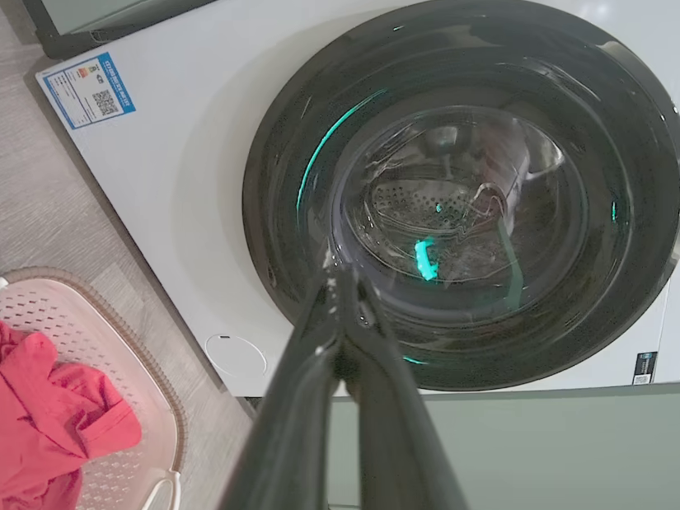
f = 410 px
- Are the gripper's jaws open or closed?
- Closed
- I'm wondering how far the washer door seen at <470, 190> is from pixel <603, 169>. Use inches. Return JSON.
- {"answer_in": 5.4}
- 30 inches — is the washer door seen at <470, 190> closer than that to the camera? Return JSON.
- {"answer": true}
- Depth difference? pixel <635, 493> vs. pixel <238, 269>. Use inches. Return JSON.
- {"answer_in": 7.2}
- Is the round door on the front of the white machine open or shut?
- Shut
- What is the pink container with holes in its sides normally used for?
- It is normally used for holding or carrying laundry.
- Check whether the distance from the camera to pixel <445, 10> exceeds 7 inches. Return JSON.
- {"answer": true}
